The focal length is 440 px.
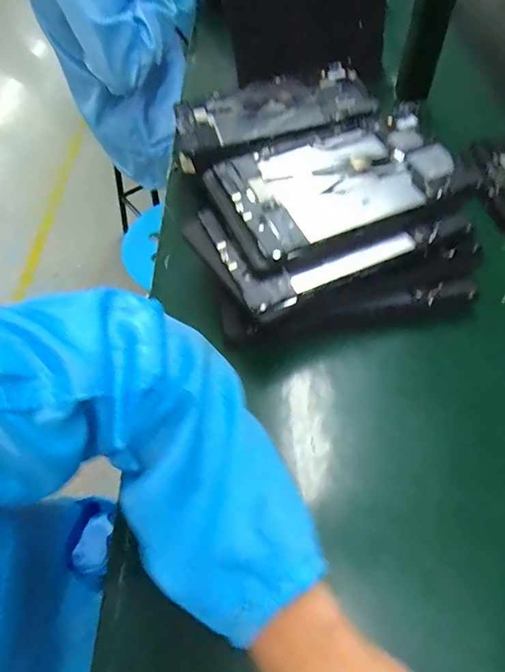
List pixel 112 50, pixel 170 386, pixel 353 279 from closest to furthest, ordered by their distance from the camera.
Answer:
pixel 170 386
pixel 353 279
pixel 112 50

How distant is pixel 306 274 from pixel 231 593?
0.911 ft

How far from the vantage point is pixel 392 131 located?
48.2 cm

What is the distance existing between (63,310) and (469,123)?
2.878 ft

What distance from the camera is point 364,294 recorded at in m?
0.426

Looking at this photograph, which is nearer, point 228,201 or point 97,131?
point 228,201

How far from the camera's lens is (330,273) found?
42.8 cm

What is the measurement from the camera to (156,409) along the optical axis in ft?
0.967

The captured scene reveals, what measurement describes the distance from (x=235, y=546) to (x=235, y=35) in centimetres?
79.2

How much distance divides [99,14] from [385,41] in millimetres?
557

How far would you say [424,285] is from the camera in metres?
0.436

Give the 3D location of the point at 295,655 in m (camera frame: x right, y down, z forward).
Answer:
(0.025, 0.185, 0.251)

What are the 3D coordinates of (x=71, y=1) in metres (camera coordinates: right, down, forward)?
(-0.347, -0.641, 0.834)

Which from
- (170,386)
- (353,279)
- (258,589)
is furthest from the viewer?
(353,279)

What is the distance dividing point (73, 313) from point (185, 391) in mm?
90

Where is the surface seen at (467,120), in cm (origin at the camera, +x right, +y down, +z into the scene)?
(41.7, -41.8, 84.2)

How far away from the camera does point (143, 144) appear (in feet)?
3.723

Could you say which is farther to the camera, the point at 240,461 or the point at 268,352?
the point at 268,352

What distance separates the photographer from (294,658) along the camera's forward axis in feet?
0.823

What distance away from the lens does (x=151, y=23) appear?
0.866 meters

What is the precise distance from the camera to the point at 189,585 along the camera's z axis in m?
0.258

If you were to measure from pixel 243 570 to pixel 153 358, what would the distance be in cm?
14.6
